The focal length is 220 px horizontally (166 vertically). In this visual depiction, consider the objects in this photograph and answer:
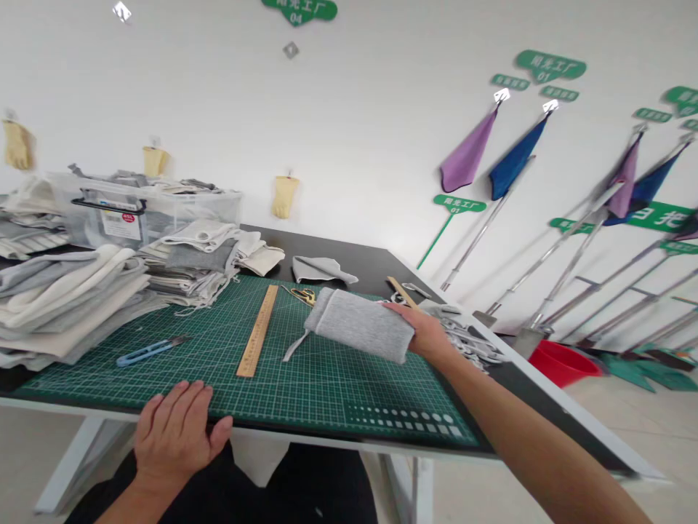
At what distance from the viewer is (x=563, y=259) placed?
182.6 centimetres

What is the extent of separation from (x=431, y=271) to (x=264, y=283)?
1323 millimetres

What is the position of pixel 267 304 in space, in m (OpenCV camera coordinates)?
(-0.205, 0.142, 0.527)

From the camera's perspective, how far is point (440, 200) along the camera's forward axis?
57.66 inches

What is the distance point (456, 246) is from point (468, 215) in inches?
10.42

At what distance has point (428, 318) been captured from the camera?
35.9cm

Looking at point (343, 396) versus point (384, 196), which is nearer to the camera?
point (343, 396)

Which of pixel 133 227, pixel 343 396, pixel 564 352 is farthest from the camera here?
pixel 564 352

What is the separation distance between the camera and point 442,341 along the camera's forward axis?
356 mm

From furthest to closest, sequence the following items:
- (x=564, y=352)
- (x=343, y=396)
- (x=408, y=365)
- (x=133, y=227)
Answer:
(x=564, y=352) → (x=133, y=227) → (x=408, y=365) → (x=343, y=396)

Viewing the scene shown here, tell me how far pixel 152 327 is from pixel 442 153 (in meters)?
1.608

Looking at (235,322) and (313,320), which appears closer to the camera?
(313,320)

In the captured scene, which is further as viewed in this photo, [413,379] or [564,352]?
[564,352]

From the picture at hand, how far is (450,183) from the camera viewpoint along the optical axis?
1365 millimetres

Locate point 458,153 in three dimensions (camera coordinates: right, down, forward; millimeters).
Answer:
(551, -756, 1294)

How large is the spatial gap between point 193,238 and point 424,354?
1.632ft

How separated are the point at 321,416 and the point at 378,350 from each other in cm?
14.3

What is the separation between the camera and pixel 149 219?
1.767ft

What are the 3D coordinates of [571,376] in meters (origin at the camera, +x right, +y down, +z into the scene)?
(1.496, 1.050, 1.879)

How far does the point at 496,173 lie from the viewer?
4.512ft

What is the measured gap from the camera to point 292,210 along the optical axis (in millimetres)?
1362

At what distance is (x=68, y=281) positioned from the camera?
0.887ft

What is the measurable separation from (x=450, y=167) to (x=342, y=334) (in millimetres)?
1380
